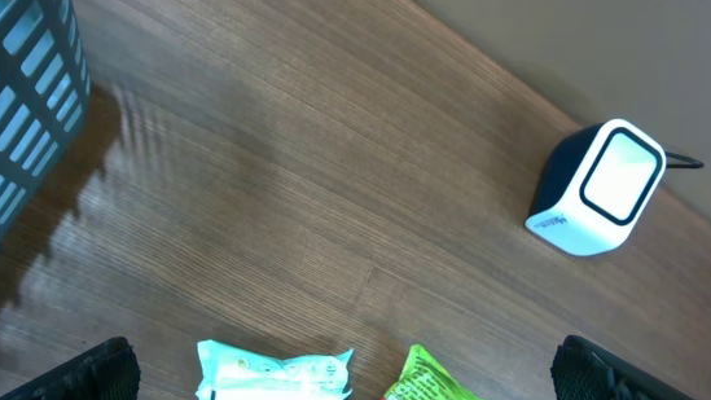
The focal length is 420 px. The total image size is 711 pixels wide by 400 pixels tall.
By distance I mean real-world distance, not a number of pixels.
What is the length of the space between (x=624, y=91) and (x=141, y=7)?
0.491m

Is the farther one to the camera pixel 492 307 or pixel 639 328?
pixel 639 328

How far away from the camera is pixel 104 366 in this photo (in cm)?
8.1

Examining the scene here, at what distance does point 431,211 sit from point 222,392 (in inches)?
9.83

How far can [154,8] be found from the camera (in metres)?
0.371

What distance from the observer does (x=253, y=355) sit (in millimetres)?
314

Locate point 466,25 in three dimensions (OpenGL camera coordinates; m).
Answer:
(0.124, 0.195, -0.475)

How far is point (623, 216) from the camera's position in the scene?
16.48 inches

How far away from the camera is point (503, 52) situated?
0.486 meters

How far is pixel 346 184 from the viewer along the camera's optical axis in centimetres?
39.9

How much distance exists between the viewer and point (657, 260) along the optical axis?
0.519 m

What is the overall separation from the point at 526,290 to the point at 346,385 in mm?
216

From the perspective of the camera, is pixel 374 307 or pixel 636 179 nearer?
pixel 374 307

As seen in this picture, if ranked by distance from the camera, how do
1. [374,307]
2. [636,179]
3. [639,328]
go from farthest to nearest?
[639,328]
[636,179]
[374,307]

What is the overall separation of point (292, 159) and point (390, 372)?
21.3 centimetres

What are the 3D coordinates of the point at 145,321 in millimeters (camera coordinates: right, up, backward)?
(-163, -95, -319)

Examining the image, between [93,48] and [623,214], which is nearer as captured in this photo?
[93,48]

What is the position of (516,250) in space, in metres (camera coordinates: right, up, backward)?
(0.171, -0.054, -0.450)

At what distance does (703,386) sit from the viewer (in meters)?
0.505

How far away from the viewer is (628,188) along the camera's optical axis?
41.7 cm

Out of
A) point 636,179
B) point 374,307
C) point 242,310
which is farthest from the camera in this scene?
point 636,179

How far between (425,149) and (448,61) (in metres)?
0.110

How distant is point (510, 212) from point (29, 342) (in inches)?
17.47
